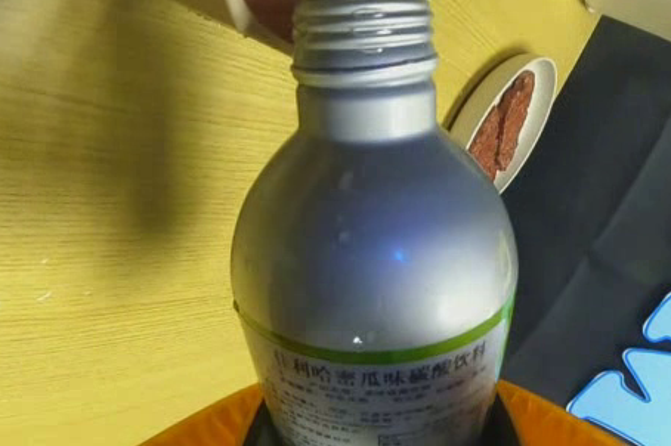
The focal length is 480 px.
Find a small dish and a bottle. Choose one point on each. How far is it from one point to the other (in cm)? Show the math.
Small dish: at (531, 64), depth: about 47.2 cm
Bottle: at (373, 238), depth: about 8.0 cm
Offset in the image plane: about 22.6 cm
Depth offset = 47.2 - 8.0 = 39.2 cm
Total distance = sqrt(offset in the image plane^2 + depth offset^2) = sqrt(22.6^2 + 39.2^2) = 45.2 cm
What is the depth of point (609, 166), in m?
0.687
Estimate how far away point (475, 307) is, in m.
0.087
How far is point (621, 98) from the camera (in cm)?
67.2
